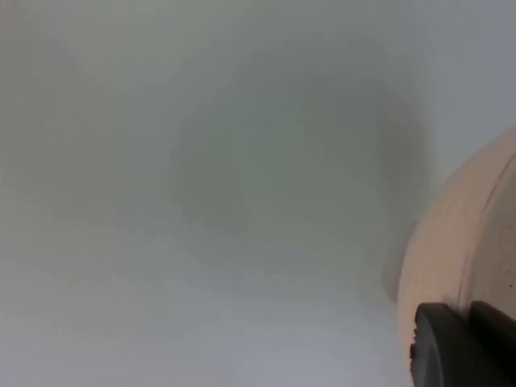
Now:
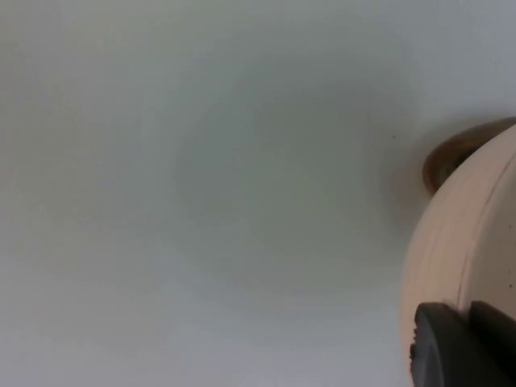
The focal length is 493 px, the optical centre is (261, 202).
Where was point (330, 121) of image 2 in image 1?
[299, 252]
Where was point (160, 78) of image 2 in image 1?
[119, 235]
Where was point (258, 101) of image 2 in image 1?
[223, 242]
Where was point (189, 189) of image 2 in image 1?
[157, 344]
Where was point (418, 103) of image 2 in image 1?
[390, 220]
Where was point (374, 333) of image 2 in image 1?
out of view
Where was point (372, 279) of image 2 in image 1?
out of view
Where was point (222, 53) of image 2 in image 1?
[181, 199]
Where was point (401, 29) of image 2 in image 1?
[368, 145]
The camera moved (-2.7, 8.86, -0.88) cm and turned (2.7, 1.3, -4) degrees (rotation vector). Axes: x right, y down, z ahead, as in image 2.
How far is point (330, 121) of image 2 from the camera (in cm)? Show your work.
In image 1: (299, 252)
Lens distortion: small
With the camera's turn undone = (299, 252) rotated by (-2.7, -1.3, 4) degrees = (284, 278)
Parallax in y = 278 - 121 = 157 px
Pixels from centre = 278 - 202 = 76 px
Depth = (focal length * move down - pixels from centre * move ahead) / parallax = (493 * 8.86 - 76 * (-0.88)) / 157 = (4367.98 - (-66.88)) / 157 = 4434.86 / 157 = 28.2 cm
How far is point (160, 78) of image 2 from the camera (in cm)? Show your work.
In image 1: (119, 235)
Lens distortion: small
With the camera's turn undone = (119, 235) rotated by (-2.7, -1.3, 4) degrees = (103, 248)
Parallax in y = 248 - 78 = 170 px
Pixels from centre = 248 - 202 = 46 px
Depth = (focal length * move down - pixels from centre * move ahead) / parallax = (493 * 8.86 - 46 * (-0.88)) / 170 = (4367.98 - (-40.48)) / 170 = 4408.46 / 170 = 25.9 cm
